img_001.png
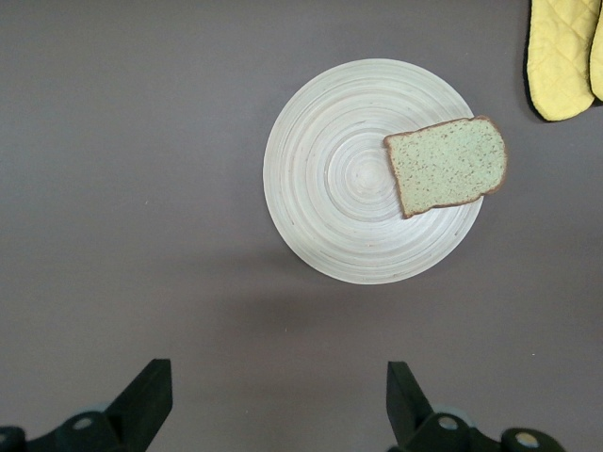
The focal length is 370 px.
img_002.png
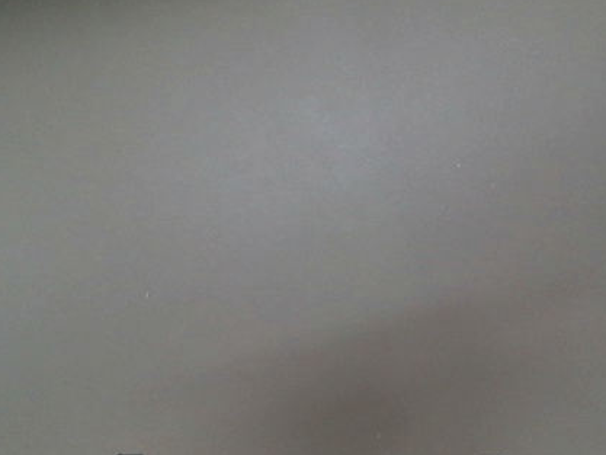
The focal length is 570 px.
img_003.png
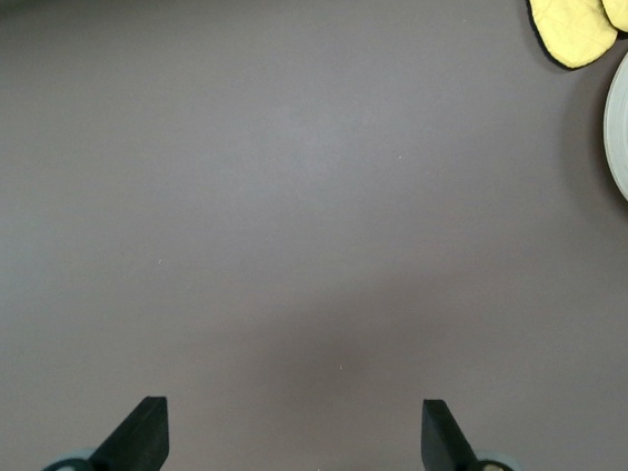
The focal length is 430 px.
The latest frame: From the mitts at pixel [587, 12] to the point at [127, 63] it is 573 millimetres.
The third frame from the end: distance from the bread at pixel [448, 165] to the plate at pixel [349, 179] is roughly 132 millimetres
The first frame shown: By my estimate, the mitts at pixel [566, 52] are 485 millimetres from the camera.
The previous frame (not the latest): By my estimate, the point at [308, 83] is 566 millimetres from the camera.
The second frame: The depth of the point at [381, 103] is 558 millimetres.
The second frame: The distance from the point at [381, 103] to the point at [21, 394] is 478 millimetres.
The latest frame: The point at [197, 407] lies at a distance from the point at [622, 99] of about 668 millimetres.
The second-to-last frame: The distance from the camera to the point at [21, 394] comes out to 603 millimetres.
